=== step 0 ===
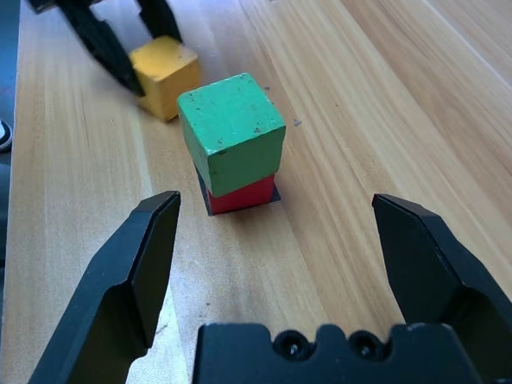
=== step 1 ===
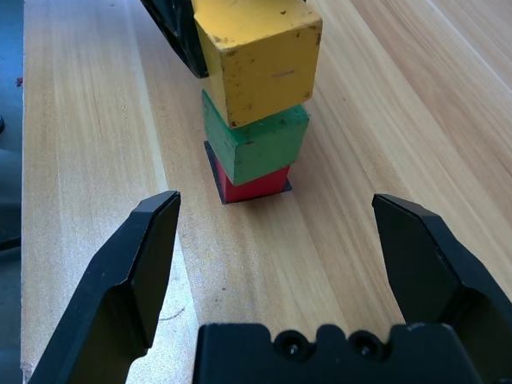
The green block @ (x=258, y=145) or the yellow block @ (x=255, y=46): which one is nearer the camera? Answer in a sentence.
It's the yellow block.

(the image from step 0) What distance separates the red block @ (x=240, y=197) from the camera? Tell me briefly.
Depth: 20.9 centimetres.

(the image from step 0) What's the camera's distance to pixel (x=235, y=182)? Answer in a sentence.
The camera is 17.6 centimetres from pixel (x=235, y=182).

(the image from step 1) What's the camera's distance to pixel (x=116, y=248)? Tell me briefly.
8.4 centimetres from the camera.

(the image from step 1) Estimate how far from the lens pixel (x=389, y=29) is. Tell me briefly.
33.1 centimetres.

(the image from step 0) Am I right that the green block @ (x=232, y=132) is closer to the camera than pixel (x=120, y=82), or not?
Yep.

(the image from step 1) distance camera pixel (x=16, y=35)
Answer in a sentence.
I'd estimate 129.5 centimetres.

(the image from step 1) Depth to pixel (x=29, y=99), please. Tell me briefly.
About 25.1 centimetres.

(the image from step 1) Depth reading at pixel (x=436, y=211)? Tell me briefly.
About 23.5 centimetres from the camera.

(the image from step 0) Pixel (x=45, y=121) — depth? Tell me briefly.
25.2 centimetres from the camera.

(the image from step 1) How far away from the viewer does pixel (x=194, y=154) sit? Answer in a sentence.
It's 24.2 centimetres away.

